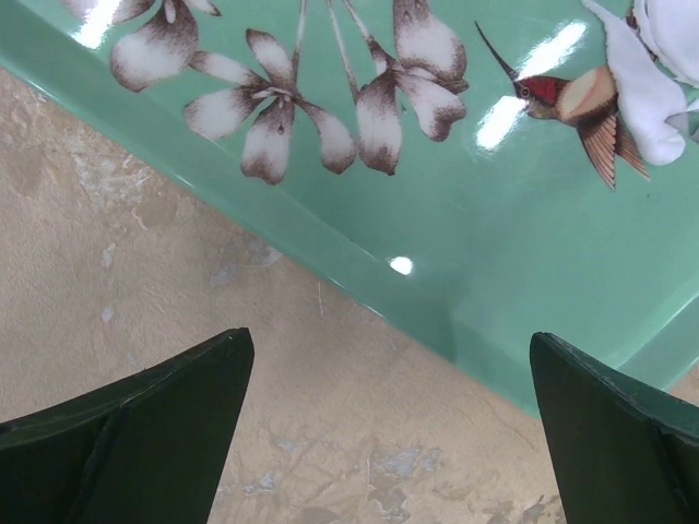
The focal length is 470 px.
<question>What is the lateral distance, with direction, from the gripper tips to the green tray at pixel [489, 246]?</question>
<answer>Right 3.6 centimeters.</answer>
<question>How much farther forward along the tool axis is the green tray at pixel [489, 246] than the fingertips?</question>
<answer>4.3 centimeters.</answer>
